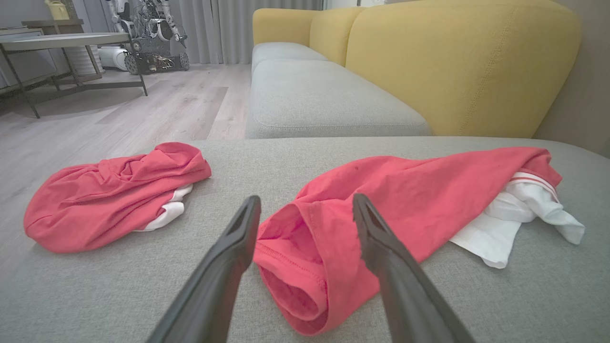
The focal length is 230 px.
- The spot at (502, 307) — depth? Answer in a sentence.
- That's 20.2 centimetres.
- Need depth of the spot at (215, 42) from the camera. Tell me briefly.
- Depth: 320.3 centimetres.
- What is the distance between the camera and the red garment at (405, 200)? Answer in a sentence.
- The camera is 27.1 centimetres from the red garment at (405, 200).
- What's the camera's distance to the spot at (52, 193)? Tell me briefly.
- Maybe 26.0 centimetres.
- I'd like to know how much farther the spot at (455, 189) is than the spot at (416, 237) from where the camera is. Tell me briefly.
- About 3.9 centimetres.
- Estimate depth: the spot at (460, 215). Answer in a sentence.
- The camera is 25.6 centimetres from the spot at (460, 215).
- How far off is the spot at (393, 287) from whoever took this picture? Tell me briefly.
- Roughly 6.8 centimetres from the viewpoint.
